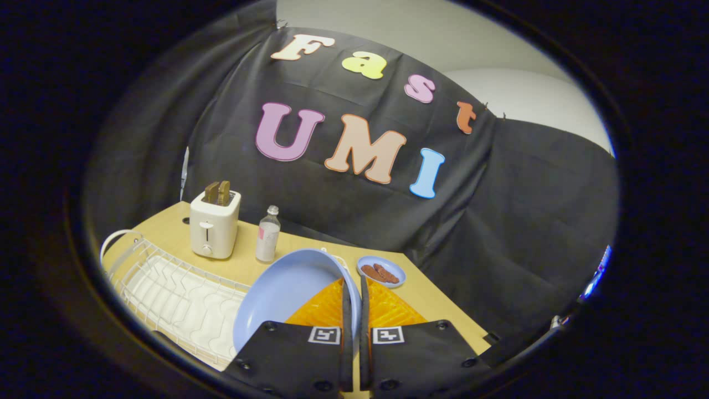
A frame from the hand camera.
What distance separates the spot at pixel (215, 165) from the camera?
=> 63.2 cm.
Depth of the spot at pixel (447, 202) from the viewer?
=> 95.7 cm.
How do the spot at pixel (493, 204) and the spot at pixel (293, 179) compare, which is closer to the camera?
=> The spot at pixel (293, 179).
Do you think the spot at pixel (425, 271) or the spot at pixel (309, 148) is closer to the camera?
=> The spot at pixel (309, 148).
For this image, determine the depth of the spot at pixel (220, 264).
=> 36.2 cm.
